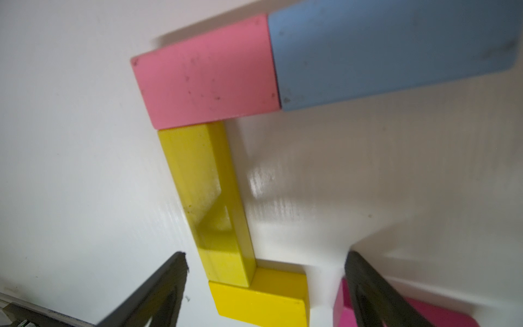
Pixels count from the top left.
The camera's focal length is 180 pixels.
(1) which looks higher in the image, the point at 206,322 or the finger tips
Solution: The finger tips.
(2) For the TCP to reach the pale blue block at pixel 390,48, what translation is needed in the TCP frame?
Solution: Right by 1.4in / up by 3.6in / back by 0.1in.
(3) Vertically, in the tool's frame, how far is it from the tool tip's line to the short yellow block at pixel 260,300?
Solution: Down by 1.0in.
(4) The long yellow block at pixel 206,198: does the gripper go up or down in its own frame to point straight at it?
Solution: Up.
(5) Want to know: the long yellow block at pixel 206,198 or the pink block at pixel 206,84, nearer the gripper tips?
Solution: The long yellow block.
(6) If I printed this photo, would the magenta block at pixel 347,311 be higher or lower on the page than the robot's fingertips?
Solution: Lower.
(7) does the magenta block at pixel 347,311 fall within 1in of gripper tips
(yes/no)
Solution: No.
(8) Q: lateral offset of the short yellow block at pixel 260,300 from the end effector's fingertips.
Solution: Left by 0.1in.
